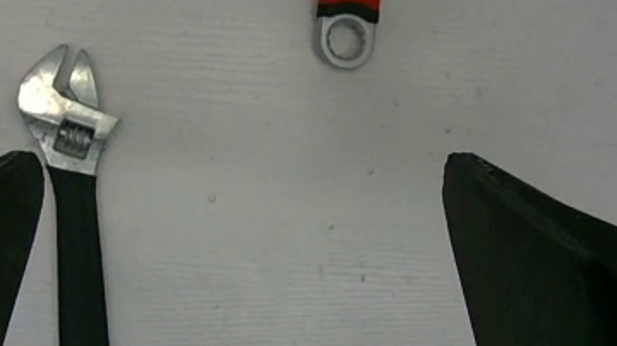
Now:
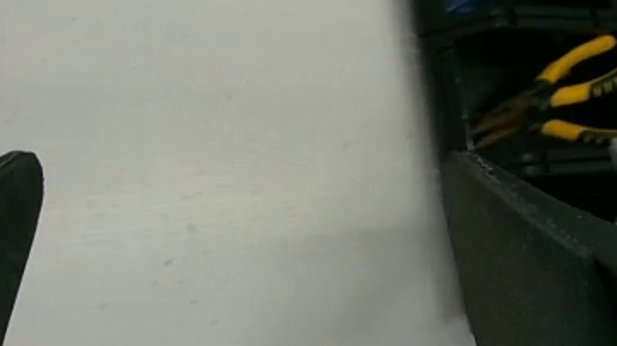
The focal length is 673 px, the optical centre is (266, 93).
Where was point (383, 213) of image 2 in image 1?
out of view
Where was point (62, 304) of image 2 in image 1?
[325, 162]
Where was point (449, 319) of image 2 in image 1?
out of view
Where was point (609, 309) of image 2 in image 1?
on the gripper
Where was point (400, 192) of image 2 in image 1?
out of view
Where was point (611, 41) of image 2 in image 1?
out of view
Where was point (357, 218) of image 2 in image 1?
out of view
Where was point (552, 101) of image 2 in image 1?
out of view
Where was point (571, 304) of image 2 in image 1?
on the gripper
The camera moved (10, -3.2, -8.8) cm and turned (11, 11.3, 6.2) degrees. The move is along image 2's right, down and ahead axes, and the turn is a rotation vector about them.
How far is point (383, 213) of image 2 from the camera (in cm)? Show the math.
Same point in image 1: out of view, so can't triangulate
Depth by eye ≈ 53.2 cm
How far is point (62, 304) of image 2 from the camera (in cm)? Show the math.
Same point in image 1: (325, 162)
Lens distortion: small
Corrected for the turn = (325, 162) rotated by (-11, -11.3, -6.2) degrees = (206, 297)
Parallax in x = 206 − 62 = 144 px
Pixels from centre = 206 − 266 = -60 px
Depth = (focal length × move right − pixels from centre × move ahead) / parallax = (673 × 10 − (-60) × (-8.8)) / 144 = (6730 − 528) / 144 = 6202 / 144 = 43.1 cm
